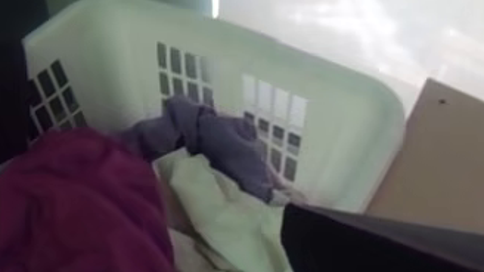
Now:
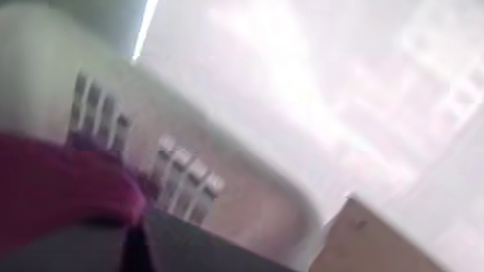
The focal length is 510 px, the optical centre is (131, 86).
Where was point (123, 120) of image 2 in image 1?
[206, 72]
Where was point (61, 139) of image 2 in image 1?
[157, 113]
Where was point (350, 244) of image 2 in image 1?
[438, 125]
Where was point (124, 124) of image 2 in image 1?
[208, 76]
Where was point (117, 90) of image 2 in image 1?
[195, 48]
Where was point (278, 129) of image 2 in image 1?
[359, 64]
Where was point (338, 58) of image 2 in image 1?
out of view
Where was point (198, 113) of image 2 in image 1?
[269, 44]
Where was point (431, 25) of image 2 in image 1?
out of view
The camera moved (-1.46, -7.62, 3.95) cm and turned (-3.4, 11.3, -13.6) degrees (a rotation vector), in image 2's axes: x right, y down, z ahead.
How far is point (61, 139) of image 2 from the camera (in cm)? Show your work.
In image 1: (157, 113)
Lens distortion: small
Corrected for the turn = (157, 113) rotated by (3.4, -11.3, 13.6) degrees = (53, 76)
Disparity in y = 76 − 139 = -63 px
Pixels from centre = 76 − 86 = -10 px
Depth = (focal length × move down − pixels from centre × move ahead) ÷ disparity = (510 × (-7.62) − (-10) × 3.95) ÷ (-63) = (-3886.2 − (-39.5)) ÷ (-63) = -3846.7 ÷ (-63) = 61.1 cm
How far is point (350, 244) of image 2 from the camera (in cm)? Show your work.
In image 1: (438, 125)
Lens distortion: too large to triangulate
Depth by eye ≈ 41.1 cm
